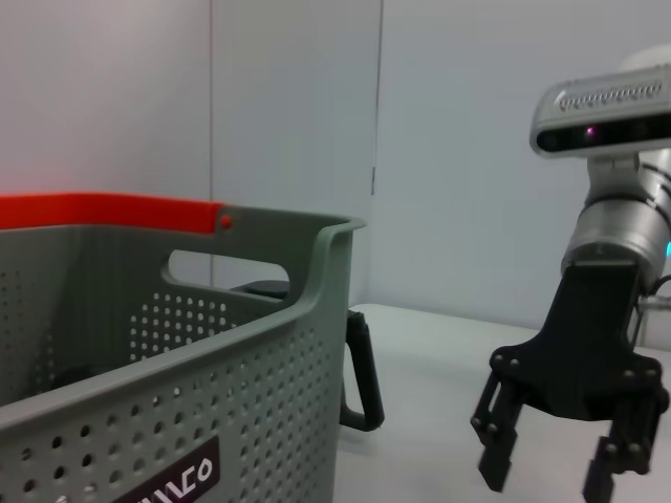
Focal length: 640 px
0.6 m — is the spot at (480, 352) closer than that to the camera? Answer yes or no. No.
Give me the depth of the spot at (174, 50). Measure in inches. 22.8 in.
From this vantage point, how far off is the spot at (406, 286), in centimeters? 95.5 cm.
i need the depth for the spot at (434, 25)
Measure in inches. 34.8 in.
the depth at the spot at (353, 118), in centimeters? 88.7 cm.
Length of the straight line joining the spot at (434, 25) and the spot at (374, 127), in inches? 6.3 in.
